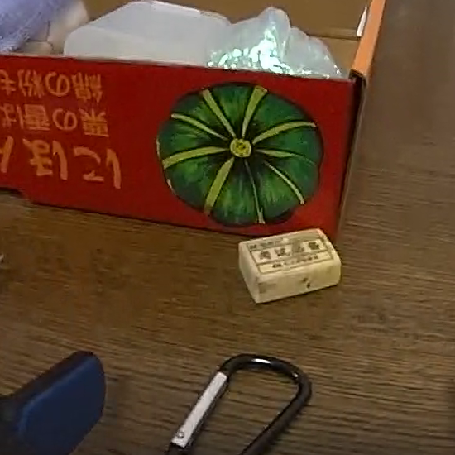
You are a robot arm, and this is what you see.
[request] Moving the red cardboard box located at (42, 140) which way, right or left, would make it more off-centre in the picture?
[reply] left
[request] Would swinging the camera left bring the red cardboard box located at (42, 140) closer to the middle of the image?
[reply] yes
